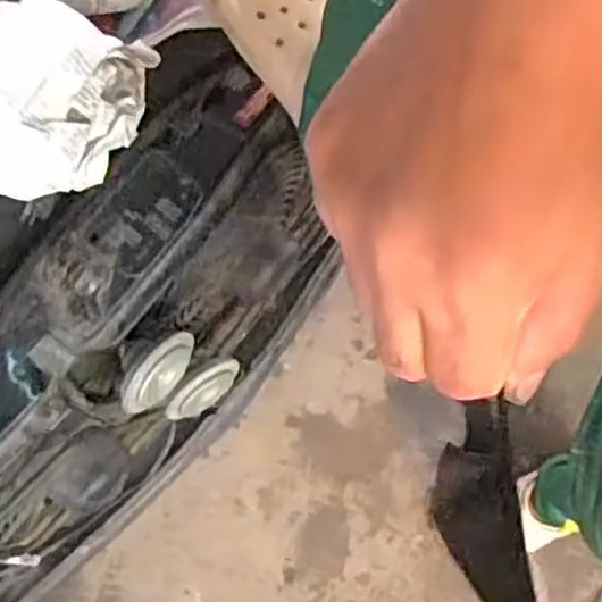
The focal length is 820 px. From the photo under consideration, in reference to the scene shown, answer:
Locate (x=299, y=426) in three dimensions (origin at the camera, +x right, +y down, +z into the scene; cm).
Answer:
(-0.3, 21.1, 137.4)

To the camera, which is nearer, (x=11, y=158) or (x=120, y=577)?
(x=11, y=158)

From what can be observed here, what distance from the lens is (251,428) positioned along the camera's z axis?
1.371 metres

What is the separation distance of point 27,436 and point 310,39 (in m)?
0.419

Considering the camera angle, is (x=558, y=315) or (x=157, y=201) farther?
(x=157, y=201)

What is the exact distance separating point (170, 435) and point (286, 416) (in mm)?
457

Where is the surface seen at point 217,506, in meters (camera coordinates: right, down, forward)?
(-0.139, 0.341, 1.352)

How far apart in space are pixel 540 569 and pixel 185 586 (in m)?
0.562

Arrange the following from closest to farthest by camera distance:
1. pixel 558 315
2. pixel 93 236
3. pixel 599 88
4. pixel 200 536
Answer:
pixel 599 88 → pixel 558 315 → pixel 93 236 → pixel 200 536

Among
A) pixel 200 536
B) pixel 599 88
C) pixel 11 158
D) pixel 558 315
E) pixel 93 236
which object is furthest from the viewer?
pixel 200 536

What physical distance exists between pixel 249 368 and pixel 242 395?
42 mm

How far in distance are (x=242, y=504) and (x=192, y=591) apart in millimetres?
157

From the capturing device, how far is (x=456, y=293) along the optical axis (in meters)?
0.219

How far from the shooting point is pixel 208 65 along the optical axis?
2.400 ft

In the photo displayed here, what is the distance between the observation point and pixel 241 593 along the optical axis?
1.314m

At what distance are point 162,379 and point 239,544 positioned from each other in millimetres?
641

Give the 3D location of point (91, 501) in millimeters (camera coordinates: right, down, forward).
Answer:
(-219, 210, 843)

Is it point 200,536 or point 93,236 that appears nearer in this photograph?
point 93,236

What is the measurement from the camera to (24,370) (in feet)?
2.253

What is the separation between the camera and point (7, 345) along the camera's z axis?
27.06 inches

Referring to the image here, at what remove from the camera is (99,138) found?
0.641 meters

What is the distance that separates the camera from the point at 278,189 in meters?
0.837

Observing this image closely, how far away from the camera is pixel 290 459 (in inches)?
53.96
